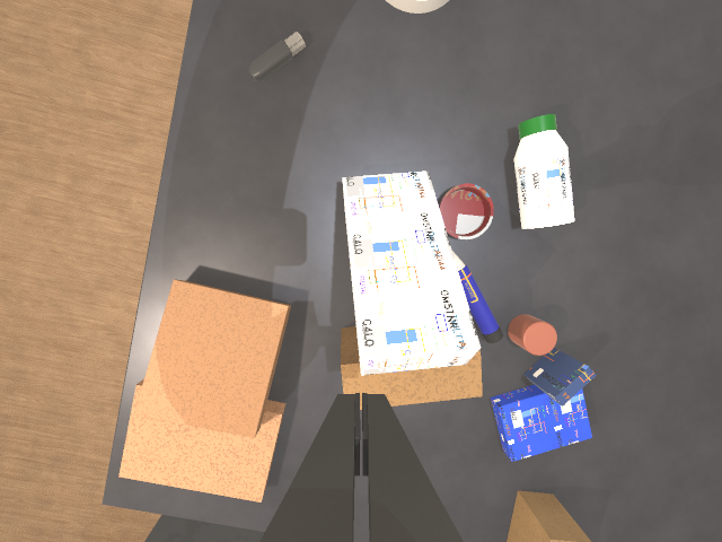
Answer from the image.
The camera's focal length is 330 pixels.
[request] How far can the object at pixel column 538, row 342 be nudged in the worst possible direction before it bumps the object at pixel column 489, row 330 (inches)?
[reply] ~0.4 inches
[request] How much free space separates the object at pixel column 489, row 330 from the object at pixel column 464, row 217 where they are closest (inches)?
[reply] ~0.3 inches
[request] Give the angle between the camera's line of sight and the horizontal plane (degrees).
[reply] ~83 deg
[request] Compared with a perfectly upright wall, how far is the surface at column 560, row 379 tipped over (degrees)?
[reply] ~0 deg
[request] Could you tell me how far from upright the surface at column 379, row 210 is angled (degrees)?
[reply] ~51 deg
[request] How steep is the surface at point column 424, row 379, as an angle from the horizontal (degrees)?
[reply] ~0 deg
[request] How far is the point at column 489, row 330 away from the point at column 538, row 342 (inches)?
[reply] ~1.8 inches
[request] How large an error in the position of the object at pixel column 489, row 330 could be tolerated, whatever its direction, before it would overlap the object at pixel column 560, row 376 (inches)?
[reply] ~2.1 inches
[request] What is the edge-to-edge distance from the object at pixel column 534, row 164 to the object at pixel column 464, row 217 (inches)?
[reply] ~0.9 inches
